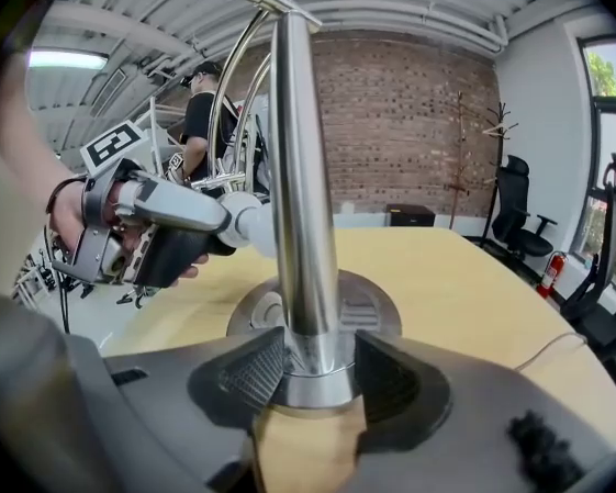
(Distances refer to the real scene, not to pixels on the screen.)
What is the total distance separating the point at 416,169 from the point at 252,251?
1989 mm

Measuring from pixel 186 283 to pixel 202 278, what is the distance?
30mm

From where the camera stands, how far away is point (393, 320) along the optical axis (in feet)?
0.35

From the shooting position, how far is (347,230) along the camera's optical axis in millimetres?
411

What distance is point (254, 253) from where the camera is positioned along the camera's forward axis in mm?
334

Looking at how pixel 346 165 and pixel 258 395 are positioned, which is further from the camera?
pixel 346 165

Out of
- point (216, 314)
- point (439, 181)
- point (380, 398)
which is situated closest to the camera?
point (380, 398)

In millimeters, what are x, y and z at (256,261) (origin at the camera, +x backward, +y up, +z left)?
(-297, -28, 95)

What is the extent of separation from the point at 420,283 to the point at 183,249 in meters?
0.29

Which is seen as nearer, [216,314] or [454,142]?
[216,314]

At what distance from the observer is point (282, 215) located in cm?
8.8

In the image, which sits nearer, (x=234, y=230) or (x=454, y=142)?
(x=234, y=230)

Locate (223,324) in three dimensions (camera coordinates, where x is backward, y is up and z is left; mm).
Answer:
(-170, -89, 98)

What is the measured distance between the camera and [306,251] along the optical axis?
0.299 ft

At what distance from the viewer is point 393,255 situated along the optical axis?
10.89 inches

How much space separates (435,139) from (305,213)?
2.20 m

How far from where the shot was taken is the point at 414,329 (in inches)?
5.38

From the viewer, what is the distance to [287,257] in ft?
0.31

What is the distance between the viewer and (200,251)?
16.6 centimetres

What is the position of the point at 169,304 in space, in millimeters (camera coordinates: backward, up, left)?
(-200, -84, 206)

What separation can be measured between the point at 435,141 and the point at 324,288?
2211 millimetres

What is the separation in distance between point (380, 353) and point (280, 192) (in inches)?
3.75

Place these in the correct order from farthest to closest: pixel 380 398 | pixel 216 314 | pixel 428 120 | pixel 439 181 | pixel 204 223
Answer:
pixel 439 181 > pixel 428 120 > pixel 216 314 > pixel 204 223 > pixel 380 398
